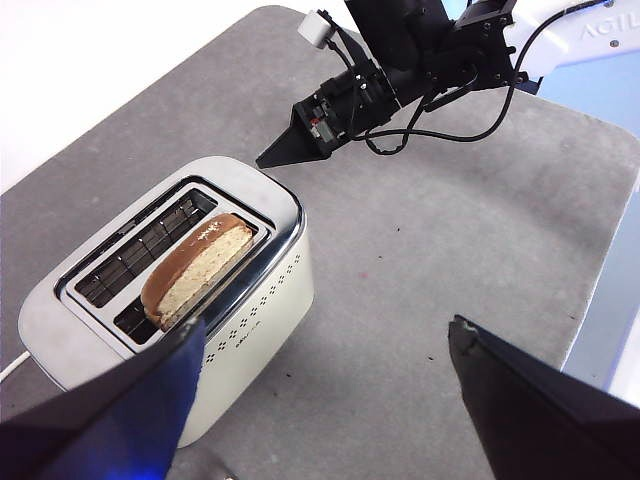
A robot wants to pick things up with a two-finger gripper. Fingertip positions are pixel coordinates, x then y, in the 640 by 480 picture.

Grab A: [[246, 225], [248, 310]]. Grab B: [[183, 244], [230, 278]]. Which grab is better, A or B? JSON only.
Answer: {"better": "B", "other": "slips"}

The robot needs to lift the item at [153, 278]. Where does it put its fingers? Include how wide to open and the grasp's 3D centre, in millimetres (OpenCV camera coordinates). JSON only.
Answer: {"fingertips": [[176, 243], [229, 287]], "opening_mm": 66, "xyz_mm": [-100, 19, 363]}

